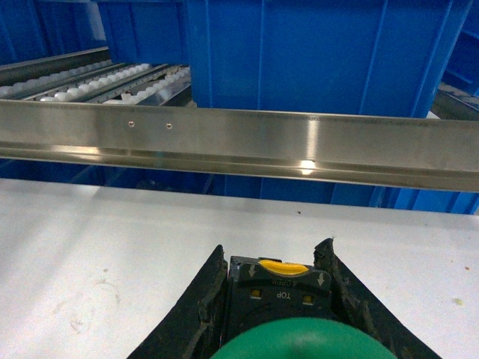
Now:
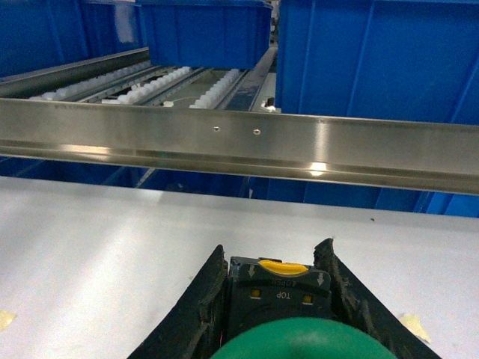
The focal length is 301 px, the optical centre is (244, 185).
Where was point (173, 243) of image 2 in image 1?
[100, 237]
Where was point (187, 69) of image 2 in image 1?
[146, 66]
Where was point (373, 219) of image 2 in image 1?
[299, 212]
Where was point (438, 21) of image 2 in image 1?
[330, 14]
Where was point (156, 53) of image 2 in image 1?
[115, 51]
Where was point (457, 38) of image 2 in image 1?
[351, 30]
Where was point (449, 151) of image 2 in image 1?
[359, 142]
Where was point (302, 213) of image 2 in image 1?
[233, 206]
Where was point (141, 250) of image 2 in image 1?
[67, 243]
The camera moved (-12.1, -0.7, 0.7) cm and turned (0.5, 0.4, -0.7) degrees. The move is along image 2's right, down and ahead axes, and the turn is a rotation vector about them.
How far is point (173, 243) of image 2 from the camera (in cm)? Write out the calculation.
Match in image 1: (100, 237)
Lens distortion: small
Without the rotation = (100, 237) rotated by (-0.5, -0.4, 0.7) degrees = (97, 238)
Disparity in x = 97 - 173 = -76 px
Pixels from centre = 97 - 244 = -147 px
Depth = (focal length * move right - pixels from centre * move ahead) / disparity = (301 * (-12.1) - (-147) * 0.7) / (-76) = (-3642.1 - (-102.9)) / (-76) = -3539.2 / (-76) = 46.6 cm
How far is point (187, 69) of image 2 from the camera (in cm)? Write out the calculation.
Match in image 1: (146, 66)
Lens distortion: small
Without the rotation = (146, 66) rotated by (-0.5, -0.4, 0.7) degrees = (145, 68)
Disparity in x = 145 - 187 = -42 px
Pixels from centre = 145 - 244 = -99 px
Depth = (focal length * move right - pixels from centre * move ahead) / disparity = (301 * (-12.1) - (-99) * 0.7) / (-42) = (-3642.1 - (-69.3)) / (-42) = -3572.8 / (-42) = 85.1 cm
